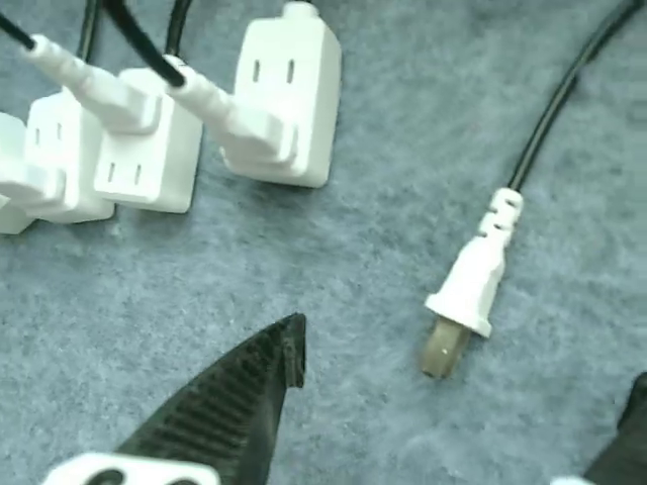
Estimate depth: the point at (552,63). Use cm. Just the number.
=> 12.8
Measure the straight-line distance from the loose white two-prong plug at (470,283) to the point at (549,69). Use cm. Just the number.
=> 6.6
distance camera the loose white two-prong plug at (470,283)
Use cm. Just the number.
=> 11.5
Estimate the camera's range to the point at (392,40). Use cm. Just the number.
=> 14.6
